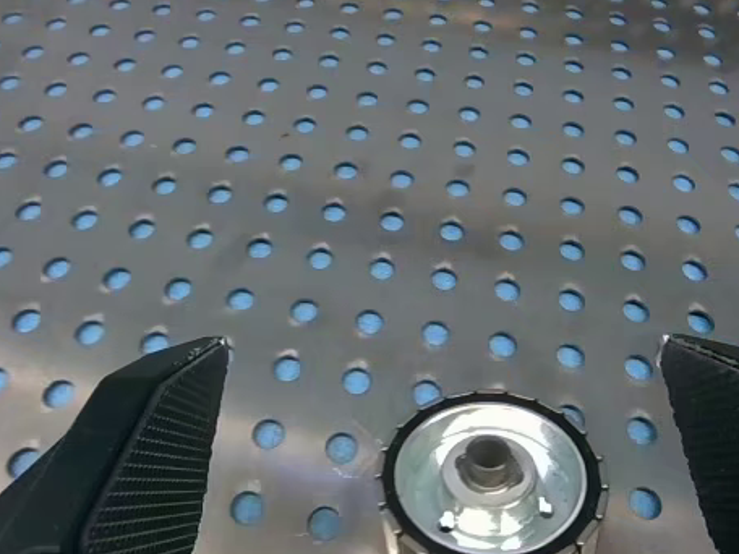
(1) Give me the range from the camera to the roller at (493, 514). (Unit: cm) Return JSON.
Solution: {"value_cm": 11.0}
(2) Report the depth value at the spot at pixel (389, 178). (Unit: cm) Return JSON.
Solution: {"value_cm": 19.6}
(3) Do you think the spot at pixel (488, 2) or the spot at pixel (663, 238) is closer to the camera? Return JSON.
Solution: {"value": "spot at pixel (663, 238)"}
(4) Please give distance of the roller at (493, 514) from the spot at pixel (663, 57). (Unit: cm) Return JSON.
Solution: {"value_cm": 19.9}
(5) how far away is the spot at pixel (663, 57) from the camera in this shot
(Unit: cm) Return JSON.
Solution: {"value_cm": 23.8}
